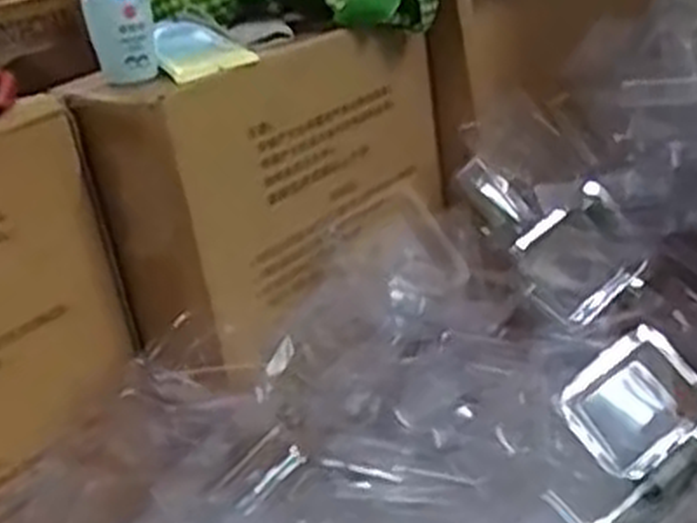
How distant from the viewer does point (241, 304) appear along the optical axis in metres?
0.661

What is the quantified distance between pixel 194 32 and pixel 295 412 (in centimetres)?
26.2

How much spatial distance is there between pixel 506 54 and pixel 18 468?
0.478m

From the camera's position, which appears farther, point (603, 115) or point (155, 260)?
point (603, 115)

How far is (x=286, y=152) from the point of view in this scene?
67.9cm

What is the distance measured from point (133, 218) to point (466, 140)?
0.280m

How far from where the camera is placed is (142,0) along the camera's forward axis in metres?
0.630

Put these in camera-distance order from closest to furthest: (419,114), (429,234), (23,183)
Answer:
(23,183)
(429,234)
(419,114)

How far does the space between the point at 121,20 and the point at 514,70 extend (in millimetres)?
341

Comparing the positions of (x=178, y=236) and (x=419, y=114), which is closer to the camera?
(x=178, y=236)

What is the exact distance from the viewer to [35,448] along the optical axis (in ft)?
2.041

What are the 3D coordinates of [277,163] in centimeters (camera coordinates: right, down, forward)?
(-4.6, -6.5, 67.2)

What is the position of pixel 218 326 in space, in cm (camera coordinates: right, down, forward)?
(-8.1, 4.1, 64.5)

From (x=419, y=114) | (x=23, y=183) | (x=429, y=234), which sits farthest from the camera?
(x=419, y=114)

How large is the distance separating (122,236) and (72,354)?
83 mm

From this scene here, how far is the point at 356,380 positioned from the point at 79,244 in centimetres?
19.3

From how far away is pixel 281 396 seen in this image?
0.604 m

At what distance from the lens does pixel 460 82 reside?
0.792 metres

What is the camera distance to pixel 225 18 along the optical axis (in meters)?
0.749

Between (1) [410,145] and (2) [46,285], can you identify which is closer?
(2) [46,285]

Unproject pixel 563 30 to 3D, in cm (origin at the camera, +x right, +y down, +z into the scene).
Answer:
(18.7, -20.0, 86.7)

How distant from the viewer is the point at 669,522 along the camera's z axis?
1.860 feet

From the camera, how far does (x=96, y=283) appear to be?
2.143 ft
